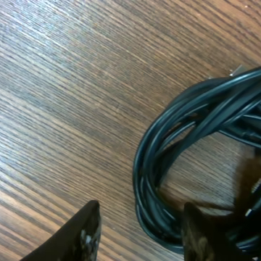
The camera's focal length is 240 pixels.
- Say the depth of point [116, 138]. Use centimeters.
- 13 centimeters.
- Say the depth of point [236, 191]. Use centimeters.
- 13 centimeters.
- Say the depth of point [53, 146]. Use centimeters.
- 13 centimeters.
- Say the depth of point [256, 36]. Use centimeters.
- 12 centimeters.
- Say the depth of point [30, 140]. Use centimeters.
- 13 centimeters.
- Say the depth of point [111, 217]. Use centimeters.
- 14 centimeters.
